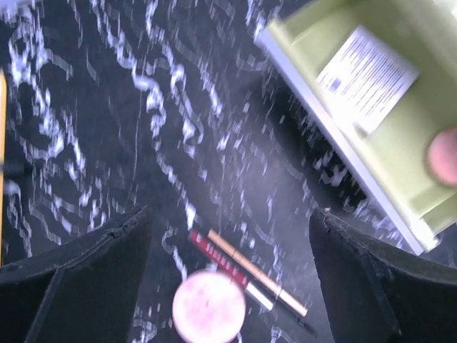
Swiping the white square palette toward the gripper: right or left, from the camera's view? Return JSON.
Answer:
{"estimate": "left"}
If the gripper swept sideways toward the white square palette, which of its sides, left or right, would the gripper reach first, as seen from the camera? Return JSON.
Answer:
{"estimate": "left"}
